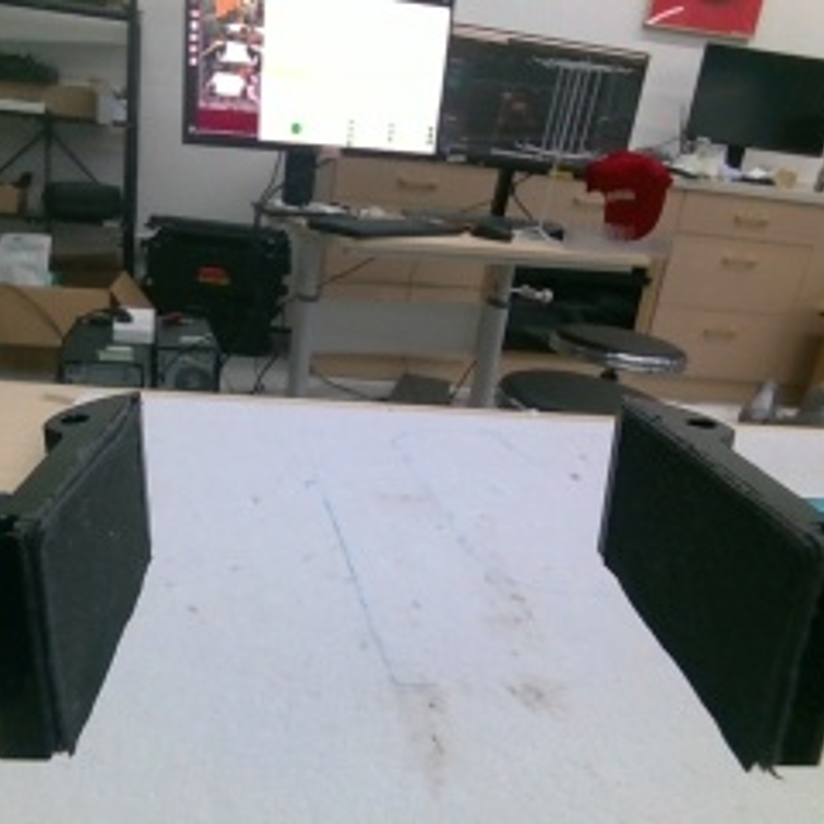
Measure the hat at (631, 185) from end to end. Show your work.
Physical size: about 18.3 cm
Endpoints: (614, 154), (652, 223)
Size in pixels = sqrt((652 - 614)^2 + (223 - 154)^2) = 79 px
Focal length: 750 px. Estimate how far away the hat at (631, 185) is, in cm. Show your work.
Depth = focal length * physical size / size in pixels = 750 * 18.3 / 79 = 173.7 cm
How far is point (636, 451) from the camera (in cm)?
10.0
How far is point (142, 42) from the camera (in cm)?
290.3
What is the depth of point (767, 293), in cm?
290.3
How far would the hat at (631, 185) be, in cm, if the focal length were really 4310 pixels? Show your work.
Depth = focal length * physical size / size in pixels = 4310 * 18.3 / 79 = 998.4 cm
